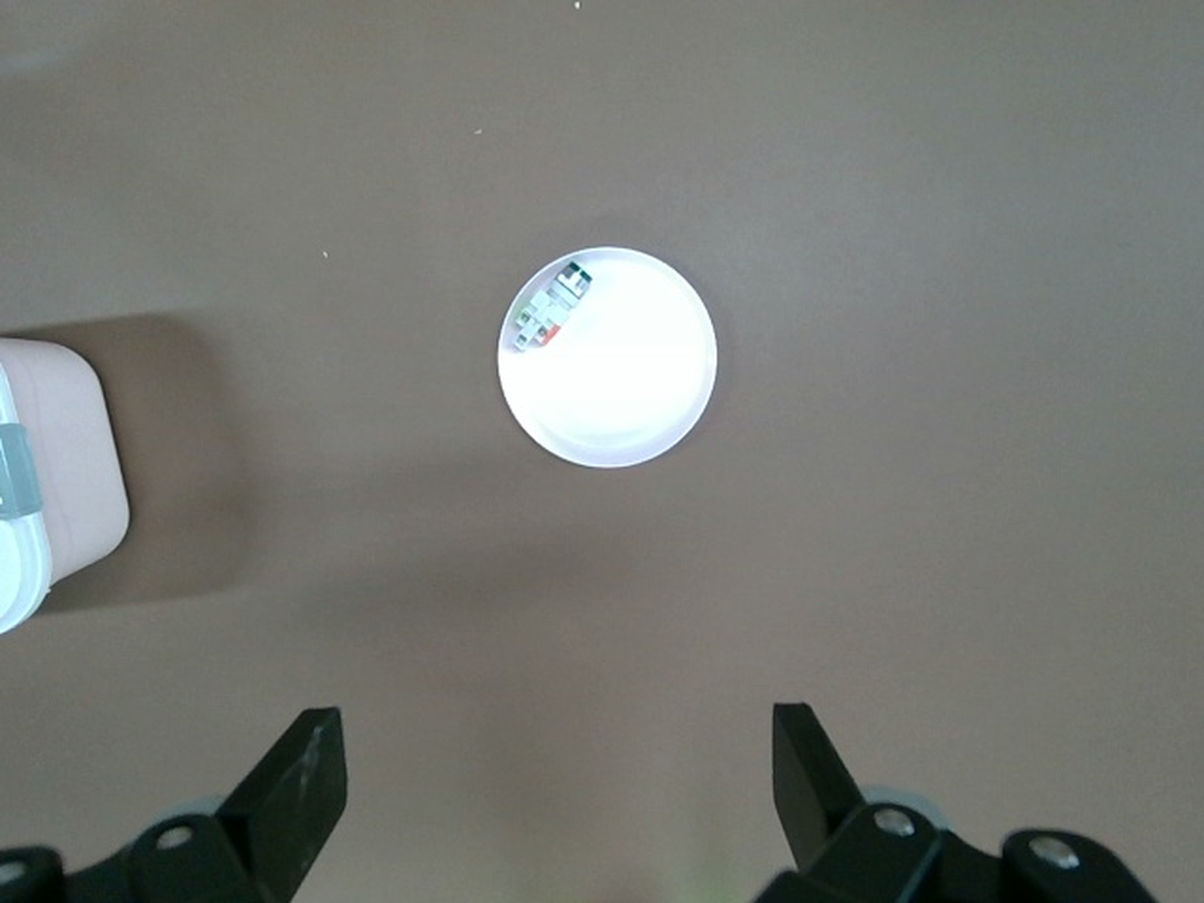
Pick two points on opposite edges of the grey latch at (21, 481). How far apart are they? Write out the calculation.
Actual size ≈ 6.3 cm
Edges: (21, 426), (21, 516)
Apparent size = 516 − 426 = 90 px
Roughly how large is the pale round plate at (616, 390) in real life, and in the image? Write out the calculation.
Actual size ≈ 18.2 cm
Edges: (607, 249), (607, 465)
Apparent size = 465 − 249 = 216 px
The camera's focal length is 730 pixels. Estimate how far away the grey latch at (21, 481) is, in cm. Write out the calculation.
Distance from the camera = focal length × actual size / apparent size = 730 × 6.3 / 90 = 51.1 cm
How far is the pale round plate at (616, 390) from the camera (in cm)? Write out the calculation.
Distance from the camera = focal length × actual size / apparent size = 730 × 18.2 / 216 = 61.5 cm
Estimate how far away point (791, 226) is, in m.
0.609
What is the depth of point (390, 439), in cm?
64.5
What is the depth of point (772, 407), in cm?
63.1
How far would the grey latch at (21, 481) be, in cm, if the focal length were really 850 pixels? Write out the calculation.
Distance from the camera = focal length × actual size / apparent size = 850 × 6.3 / 90 = 59.5 cm
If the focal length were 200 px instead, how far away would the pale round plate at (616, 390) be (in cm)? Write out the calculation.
Distance from the camera = focal length × actual size / apparent size = 200 × 18.2 / 216 = 16.9 cm
